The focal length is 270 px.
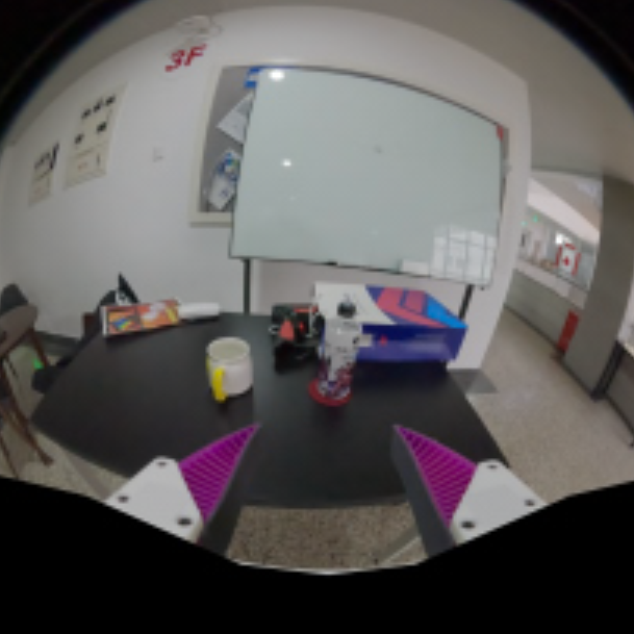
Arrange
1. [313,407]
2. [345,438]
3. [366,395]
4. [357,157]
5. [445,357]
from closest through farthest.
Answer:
[345,438]
[313,407]
[366,395]
[445,357]
[357,157]

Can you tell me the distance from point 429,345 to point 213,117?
5.021 feet

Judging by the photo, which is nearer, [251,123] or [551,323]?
[251,123]

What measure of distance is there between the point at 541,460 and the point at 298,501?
1.872 meters

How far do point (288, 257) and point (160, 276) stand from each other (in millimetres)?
971

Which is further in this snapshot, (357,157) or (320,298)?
(357,157)

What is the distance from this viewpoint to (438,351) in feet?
2.290

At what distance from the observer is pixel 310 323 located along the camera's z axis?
741mm

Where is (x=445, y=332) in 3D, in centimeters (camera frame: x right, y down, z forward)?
(34.2, 4.0, 67.5)

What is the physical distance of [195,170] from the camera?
1.236m

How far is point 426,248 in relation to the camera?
109.2 centimetres

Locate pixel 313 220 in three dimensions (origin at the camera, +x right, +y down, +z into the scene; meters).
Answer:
(-0.015, -0.382, 1.032)

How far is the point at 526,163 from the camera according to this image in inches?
48.96

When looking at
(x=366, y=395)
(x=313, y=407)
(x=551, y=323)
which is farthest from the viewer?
(x=551, y=323)

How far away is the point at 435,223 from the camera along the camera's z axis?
105.9 cm

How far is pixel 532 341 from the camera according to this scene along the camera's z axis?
2954 millimetres

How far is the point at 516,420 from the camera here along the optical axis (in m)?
1.548

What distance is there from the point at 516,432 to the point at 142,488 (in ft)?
7.063

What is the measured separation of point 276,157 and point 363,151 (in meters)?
0.350

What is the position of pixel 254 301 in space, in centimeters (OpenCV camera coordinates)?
(-37.0, -9.4, 159.1)

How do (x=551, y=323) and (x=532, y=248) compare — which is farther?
(x=532, y=248)

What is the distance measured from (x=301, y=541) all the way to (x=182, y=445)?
830 mm

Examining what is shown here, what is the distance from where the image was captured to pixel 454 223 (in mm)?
1061
